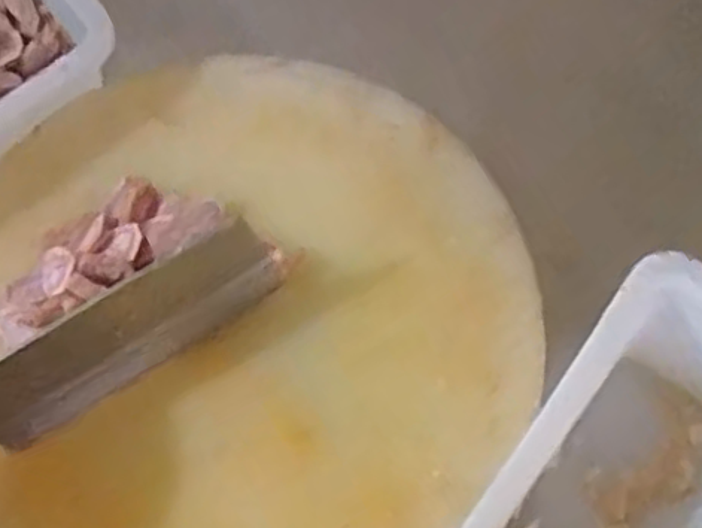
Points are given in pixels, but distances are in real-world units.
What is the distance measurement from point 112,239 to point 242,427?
0.150m

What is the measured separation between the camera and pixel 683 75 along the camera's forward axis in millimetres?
955

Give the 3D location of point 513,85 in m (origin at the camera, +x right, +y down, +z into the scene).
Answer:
(0.188, -0.206, 1.007)

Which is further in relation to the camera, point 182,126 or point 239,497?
point 182,126

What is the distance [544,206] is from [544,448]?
0.608 metres

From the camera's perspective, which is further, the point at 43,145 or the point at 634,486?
the point at 43,145

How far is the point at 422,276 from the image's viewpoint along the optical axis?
1.934 ft

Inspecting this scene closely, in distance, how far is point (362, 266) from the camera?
1.964 feet

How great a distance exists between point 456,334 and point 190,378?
17.6 centimetres

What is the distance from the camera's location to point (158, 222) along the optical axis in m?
0.597

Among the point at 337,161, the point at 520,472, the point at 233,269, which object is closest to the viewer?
the point at 520,472

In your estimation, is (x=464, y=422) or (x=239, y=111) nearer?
(x=464, y=422)

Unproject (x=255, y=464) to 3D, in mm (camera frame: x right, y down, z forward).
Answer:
(-60, 127, 558)

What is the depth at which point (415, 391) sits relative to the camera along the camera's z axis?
1.872ft

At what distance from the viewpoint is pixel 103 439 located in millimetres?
557

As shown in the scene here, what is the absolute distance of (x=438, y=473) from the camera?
0.549 meters

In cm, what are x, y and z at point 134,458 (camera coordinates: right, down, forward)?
(-13.4, 12.1, 55.5)

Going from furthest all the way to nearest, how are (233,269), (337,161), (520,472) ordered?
1. (337,161)
2. (233,269)
3. (520,472)

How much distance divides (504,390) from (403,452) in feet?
0.252

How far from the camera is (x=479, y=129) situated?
40.63 inches

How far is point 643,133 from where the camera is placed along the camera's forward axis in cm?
99.7

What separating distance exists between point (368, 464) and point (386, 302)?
10.8 cm

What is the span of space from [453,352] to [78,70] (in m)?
0.315
